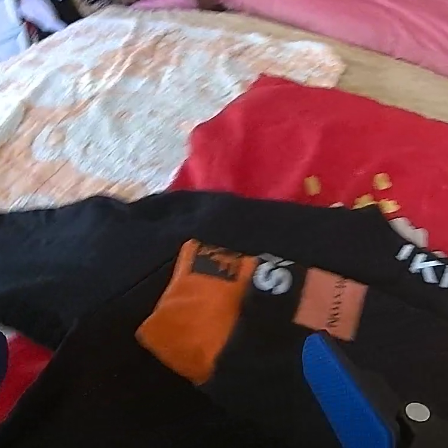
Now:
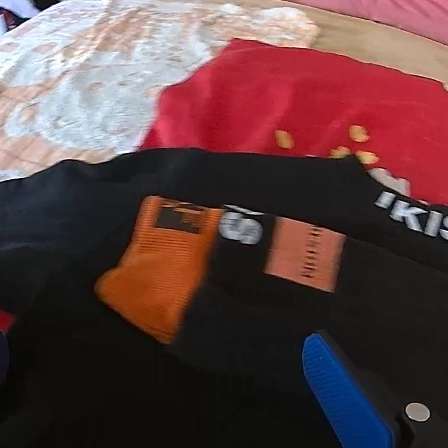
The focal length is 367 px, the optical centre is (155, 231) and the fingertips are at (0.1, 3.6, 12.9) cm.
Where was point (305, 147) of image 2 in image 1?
[332, 194]
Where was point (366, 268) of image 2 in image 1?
[385, 320]
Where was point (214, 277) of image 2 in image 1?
[247, 324]
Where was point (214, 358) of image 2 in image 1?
[245, 400]
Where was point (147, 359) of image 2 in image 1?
[182, 399]
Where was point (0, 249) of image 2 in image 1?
[32, 280]
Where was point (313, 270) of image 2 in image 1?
[337, 320]
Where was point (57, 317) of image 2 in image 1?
[94, 355]
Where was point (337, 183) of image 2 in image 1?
[361, 233]
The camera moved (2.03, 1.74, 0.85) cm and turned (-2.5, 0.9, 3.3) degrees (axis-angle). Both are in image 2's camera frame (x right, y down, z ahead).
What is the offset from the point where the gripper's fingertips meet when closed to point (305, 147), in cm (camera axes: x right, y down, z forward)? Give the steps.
Same point in image 1: (332, 194)
Lens distortion: too large to triangulate
Estimated depth ≈ 28.9 cm
Right of the camera ≈ 12.8 cm
Down from the camera ≈ -7.2 cm
Offset = (right, down, depth) − fingertips = (12.8, -7.2, 28.9) − (0.1, 3.6, 12.9) = (12.7, -10.8, 16.0) cm
Would closing now pinch that exact spot? no
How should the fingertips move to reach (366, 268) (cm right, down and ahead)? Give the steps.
Same point in image 1: (385, 320)
Lens distortion: too large to triangulate
Estimated depth ≈ 19.3 cm
Right of the camera ≈ 12.6 cm
Down from the camera ≈ 2.2 cm
Offset = (right, down, depth) − fingertips = (12.6, 2.2, 19.3) − (0.1, 3.6, 12.9) = (12.5, -1.4, 6.4) cm
Would closing now pinch that exact spot? no
